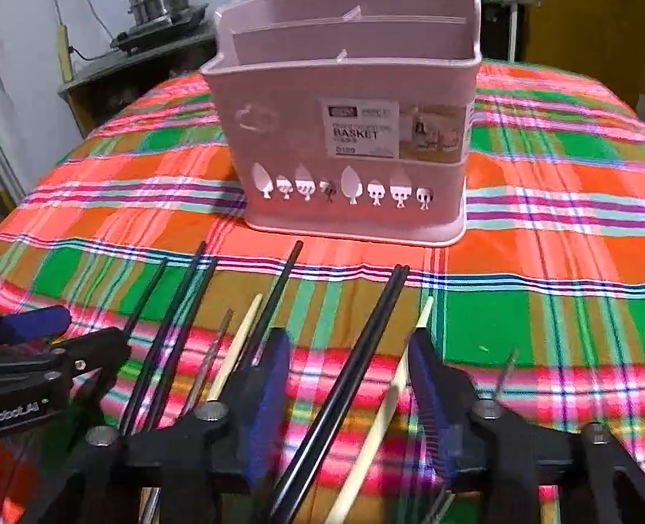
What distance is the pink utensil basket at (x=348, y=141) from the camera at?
about 18.5 cm
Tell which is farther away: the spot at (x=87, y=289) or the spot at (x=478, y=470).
the spot at (x=87, y=289)
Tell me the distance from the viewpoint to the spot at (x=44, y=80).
about 96.5 cm
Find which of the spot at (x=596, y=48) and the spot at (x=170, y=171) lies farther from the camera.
the spot at (x=596, y=48)
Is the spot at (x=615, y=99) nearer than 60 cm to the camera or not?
yep
